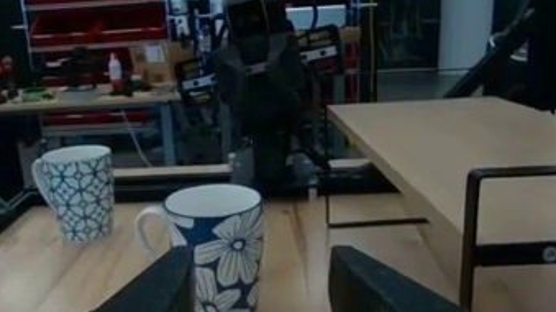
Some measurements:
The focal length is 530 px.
[request] Say the depth of the surface at <392, 63>. Measure in mm. Number only.
[reply] 4445
[request] What's the camera's distance to the surface at <146, 33> in mm? Number only.
[reply] 3673
[request] What is the true 3D distance from the surface at <45, 27> to the surface at <250, 28> in mm? Number only.
[reply] 3528
[request] I want the depth gap: how far behind the surface at <250, 28> is the surface at <45, 27> in mm? Number only.
[reply] 3039
[request] Distance of the surface at <117, 212> from the lens in mm? Number only.
[reply] 727
